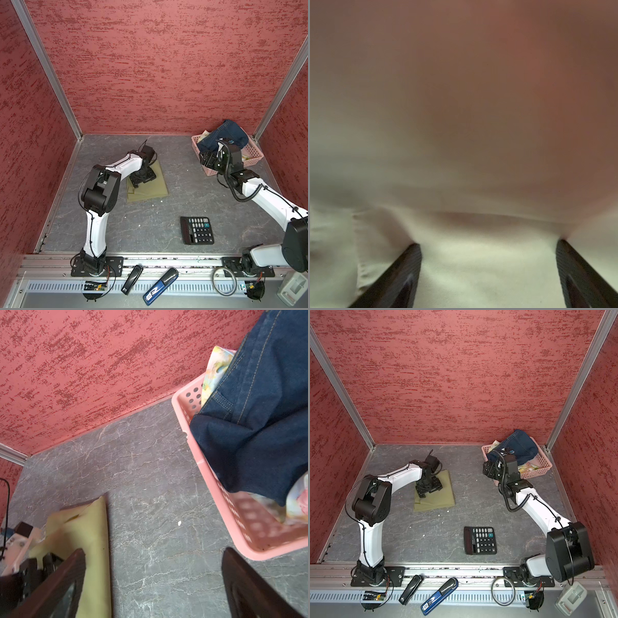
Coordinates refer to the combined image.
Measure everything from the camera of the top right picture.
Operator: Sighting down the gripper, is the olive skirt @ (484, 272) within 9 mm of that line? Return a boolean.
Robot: false
